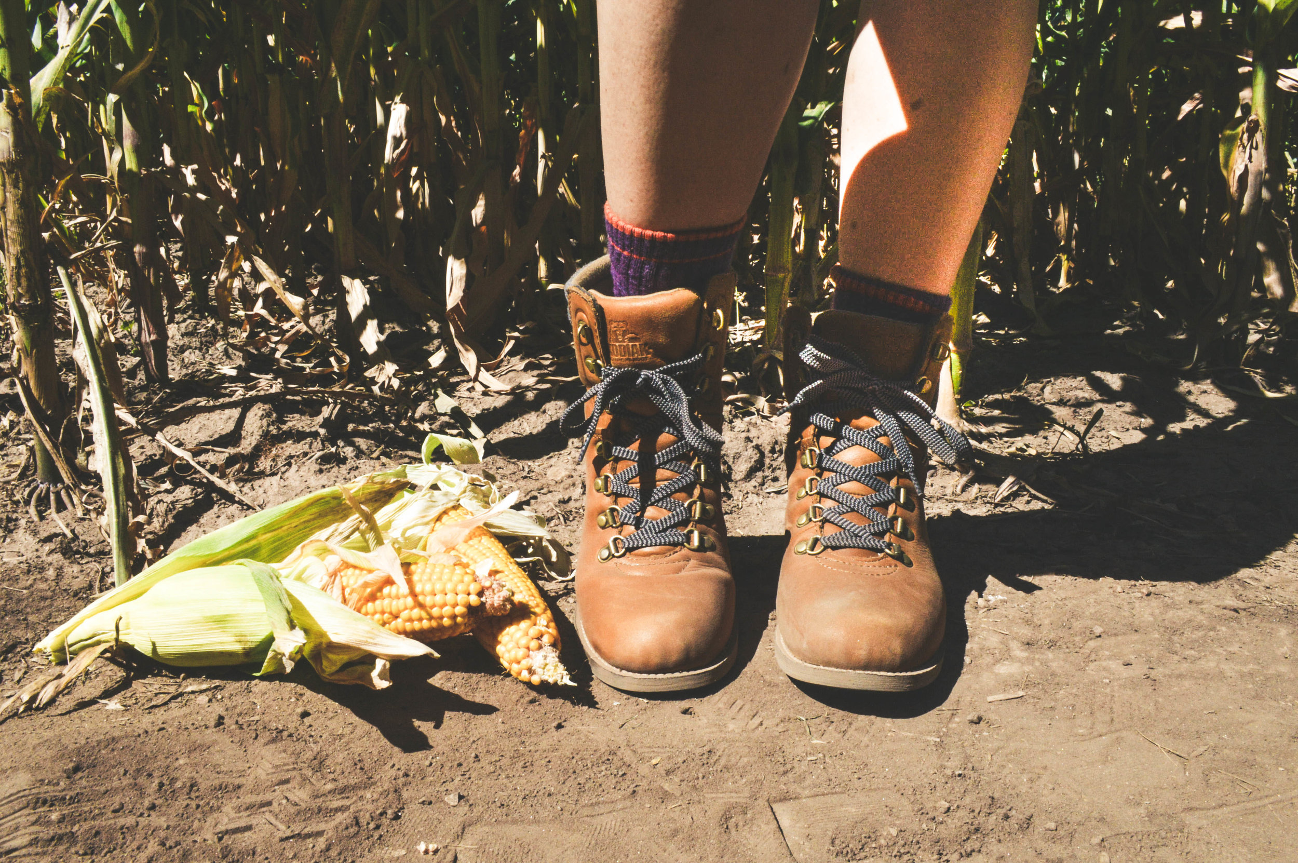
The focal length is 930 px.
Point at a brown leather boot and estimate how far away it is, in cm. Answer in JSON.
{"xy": [653, 484], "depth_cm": 63.6}
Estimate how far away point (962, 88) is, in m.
0.587
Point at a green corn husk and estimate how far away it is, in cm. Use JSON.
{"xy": [289, 597], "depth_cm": 51.9}
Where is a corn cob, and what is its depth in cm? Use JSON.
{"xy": [522, 622], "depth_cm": 55.3}
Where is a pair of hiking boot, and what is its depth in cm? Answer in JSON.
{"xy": [829, 492], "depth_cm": 63.0}
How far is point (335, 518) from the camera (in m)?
0.624
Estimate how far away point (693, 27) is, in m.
0.537
